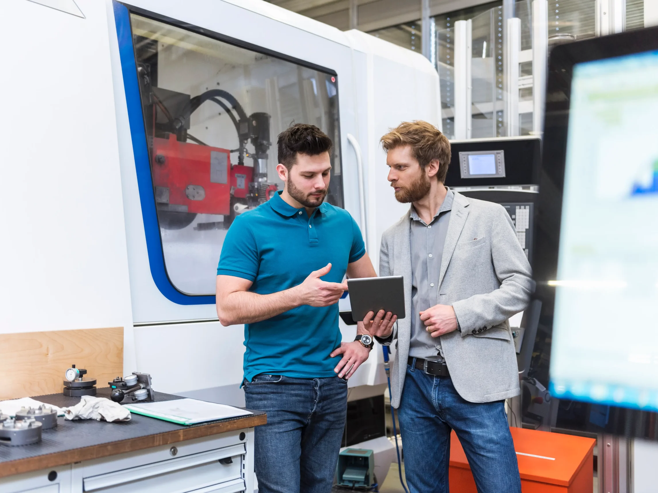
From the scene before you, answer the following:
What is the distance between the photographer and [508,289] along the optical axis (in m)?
1.65

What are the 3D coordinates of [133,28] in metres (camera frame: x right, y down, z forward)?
(-0.69, -0.76, 2.02)

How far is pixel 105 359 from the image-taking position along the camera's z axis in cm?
179

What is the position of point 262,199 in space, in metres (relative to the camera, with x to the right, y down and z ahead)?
(-0.28, -0.20, 2.46)

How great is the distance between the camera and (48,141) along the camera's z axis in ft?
5.67

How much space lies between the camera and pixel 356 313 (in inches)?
66.6

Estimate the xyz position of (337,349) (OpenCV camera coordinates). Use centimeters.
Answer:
(3, 34, 190)

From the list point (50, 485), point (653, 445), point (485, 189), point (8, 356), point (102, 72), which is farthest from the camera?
point (485, 189)

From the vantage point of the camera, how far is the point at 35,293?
65.4 inches

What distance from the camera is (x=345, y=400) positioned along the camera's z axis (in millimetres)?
1940

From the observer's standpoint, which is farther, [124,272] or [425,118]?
[425,118]

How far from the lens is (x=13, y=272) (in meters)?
1.61

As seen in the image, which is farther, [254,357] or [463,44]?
[463,44]

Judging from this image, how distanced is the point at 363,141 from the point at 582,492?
1789 millimetres

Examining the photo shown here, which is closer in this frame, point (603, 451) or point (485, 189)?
point (603, 451)

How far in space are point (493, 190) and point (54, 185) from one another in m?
2.04

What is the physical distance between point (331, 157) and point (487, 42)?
138 centimetres

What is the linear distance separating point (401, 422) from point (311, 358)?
37 cm

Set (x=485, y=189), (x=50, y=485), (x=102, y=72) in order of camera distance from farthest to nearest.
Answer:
(x=485, y=189), (x=102, y=72), (x=50, y=485)

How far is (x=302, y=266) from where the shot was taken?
183cm

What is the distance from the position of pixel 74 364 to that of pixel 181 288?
46 cm

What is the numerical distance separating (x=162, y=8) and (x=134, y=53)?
21 cm

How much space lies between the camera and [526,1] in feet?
10.1
